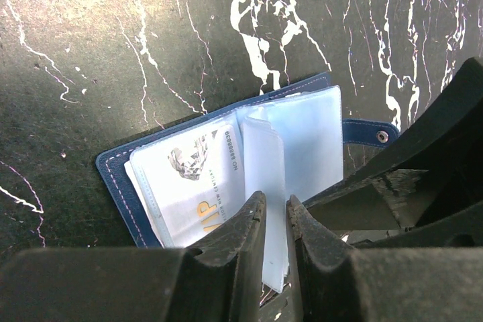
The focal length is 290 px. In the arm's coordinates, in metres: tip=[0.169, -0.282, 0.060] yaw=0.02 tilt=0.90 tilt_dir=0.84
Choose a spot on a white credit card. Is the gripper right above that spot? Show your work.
White credit card: pixel (188, 172)
Going straight down, the gripper lands at: (274, 198)
Offset right in the picture: about -0.030 m
Offset up in the picture: about 0.012 m
Picture right, in the arm's axes = (cos(yaw), sin(yaw)) = (cos(0.02), sin(0.02)) = (1.000, 0.020)
Picture up, in the arm's axes = (-sin(yaw), cos(yaw)) = (-0.020, 1.000)
Move = offset right * picture right + offset up * picture up = -0.030 * (1.000, 0.020) + 0.012 * (-0.020, 1.000) = (-0.030, 0.011) m
Goal = tip + move = (0.169, -0.282) + (-0.030, 0.011) = (0.139, -0.271) m
Distance to move = sqrt((-0.030)^2 + 0.011^2) = 0.032 m
Lined up (within 0.02 m)? 0.032 >= 0.02, so no
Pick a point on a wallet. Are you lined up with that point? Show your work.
Wallet: pixel (261, 145)
Going straight down, the gripper lands at: (274, 198)
Offset right in the picture: about 0.002 m
Offset up in the picture: about 0.025 m
Picture right, in the arm's axes = (cos(yaw), sin(yaw)) = (cos(0.02), sin(0.02)) = (1.000, 0.020)
Picture up, in the arm's axes = (-sin(yaw), cos(yaw)) = (-0.020, 1.000)
Move = offset right * picture right + offset up * picture up = 0.002 * (1.000, 0.020) + 0.025 * (-0.020, 1.000) = (0.002, 0.025) m
Goal = tip + move = (0.169, -0.282) + (0.002, 0.025) = (0.171, -0.257) m
Distance to move = sqrt(0.002^2 + 0.025^2) = 0.025 m
Lined up (within 0.02 m)? 0.025 >= 0.02, so no
